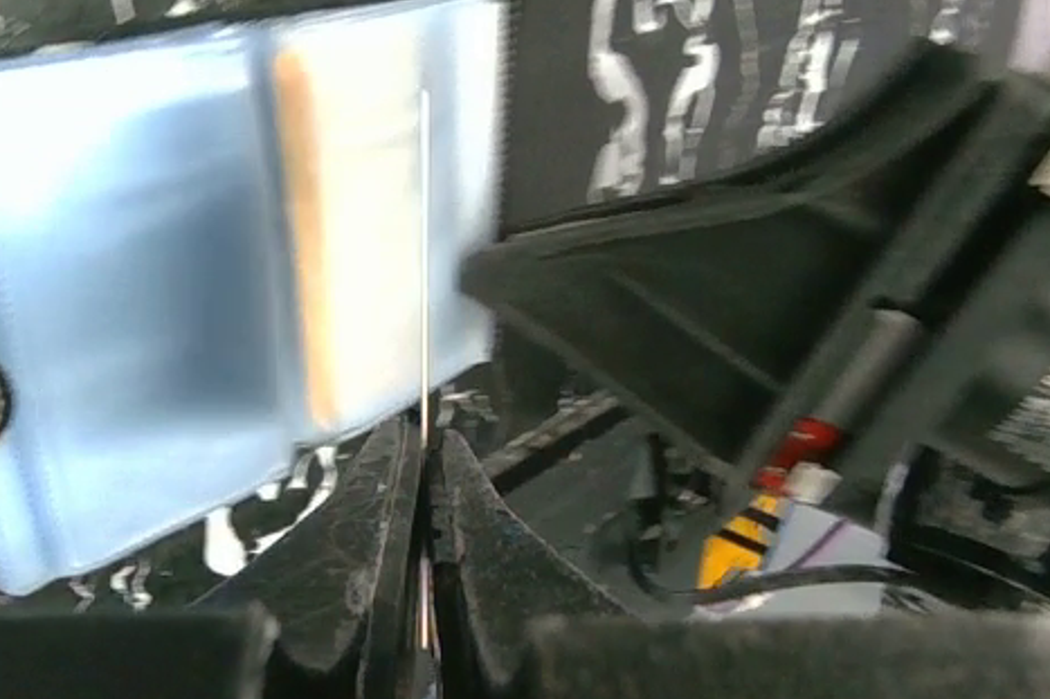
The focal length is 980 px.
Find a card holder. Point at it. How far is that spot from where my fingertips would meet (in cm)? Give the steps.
Where the fingertips would meet: pixel (418, 449), depth ≈ 14.9 cm
Card holder: pixel (156, 210), depth ≈ 17.8 cm
Forward = object depth - fingertip depth = 17.8 - 14.9 = 2.9 cm
Right of the fingertips ≈ -4.9 cm
Down from the fingertips ≈ -4.0 cm
Straight-line distance = sqrt(forward^2 + right^2 + down^2) = sqrt(2.9^2 + (-4.9)^2 + (-4.0)^2) = 7.0 cm
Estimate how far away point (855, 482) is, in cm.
20.7
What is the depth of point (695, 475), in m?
0.39
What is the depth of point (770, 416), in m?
0.21
